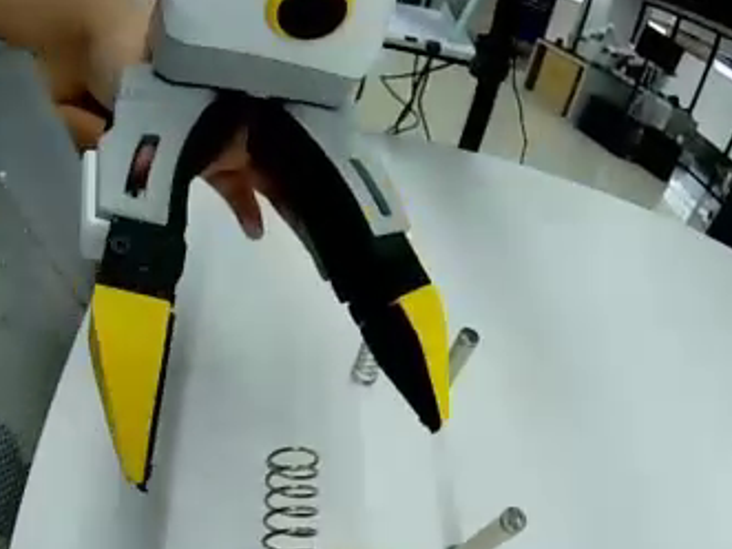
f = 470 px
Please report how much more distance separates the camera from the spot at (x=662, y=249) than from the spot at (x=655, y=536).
38.3 centimeters.
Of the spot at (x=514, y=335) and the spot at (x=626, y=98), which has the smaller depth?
The spot at (x=514, y=335).
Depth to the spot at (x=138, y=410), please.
9.9 centimeters.
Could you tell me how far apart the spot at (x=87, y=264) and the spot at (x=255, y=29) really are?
23.9 centimeters.
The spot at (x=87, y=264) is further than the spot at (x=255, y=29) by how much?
16.1 centimeters.
